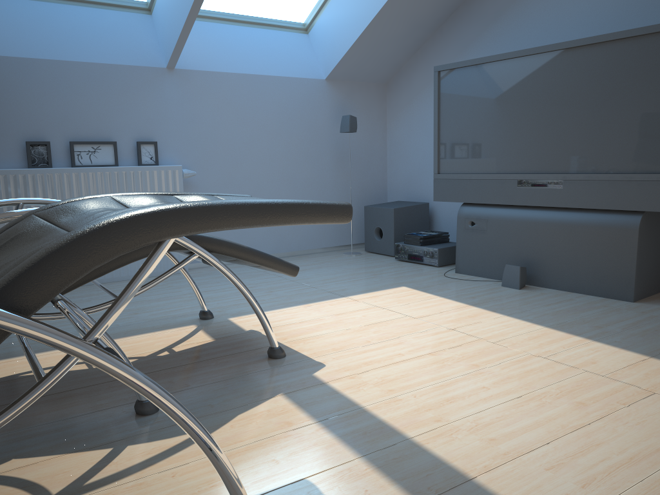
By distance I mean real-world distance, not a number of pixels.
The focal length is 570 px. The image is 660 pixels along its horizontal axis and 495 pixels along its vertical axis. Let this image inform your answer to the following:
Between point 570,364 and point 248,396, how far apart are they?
123 centimetres

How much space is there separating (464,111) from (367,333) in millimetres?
1958

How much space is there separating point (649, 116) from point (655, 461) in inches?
83.1

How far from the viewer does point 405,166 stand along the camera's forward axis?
521 cm

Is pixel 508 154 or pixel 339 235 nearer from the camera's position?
pixel 508 154

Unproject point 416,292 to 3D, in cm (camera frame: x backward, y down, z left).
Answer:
(-347, 27, -52)

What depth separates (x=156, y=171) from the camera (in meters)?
4.08

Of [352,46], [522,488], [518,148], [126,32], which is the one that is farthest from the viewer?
[352,46]

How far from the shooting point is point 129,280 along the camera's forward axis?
13.3 ft

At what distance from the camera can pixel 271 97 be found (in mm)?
4662

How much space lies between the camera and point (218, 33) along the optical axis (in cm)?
456

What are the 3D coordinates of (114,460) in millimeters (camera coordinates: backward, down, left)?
(-1557, 580, 587)

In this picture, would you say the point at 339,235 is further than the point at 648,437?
Yes

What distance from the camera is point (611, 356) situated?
89.7 inches

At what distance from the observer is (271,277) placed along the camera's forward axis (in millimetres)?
4029

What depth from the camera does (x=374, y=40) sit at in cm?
459

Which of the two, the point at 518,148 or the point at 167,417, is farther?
the point at 518,148

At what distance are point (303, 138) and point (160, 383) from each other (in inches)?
123

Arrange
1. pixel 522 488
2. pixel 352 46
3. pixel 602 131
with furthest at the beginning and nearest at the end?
pixel 352 46, pixel 602 131, pixel 522 488

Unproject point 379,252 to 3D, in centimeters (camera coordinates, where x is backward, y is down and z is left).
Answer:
(-490, 4, -42)

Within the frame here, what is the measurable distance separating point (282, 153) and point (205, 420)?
3269 millimetres

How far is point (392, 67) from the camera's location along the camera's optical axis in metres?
5.06

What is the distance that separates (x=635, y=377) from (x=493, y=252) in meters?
1.77
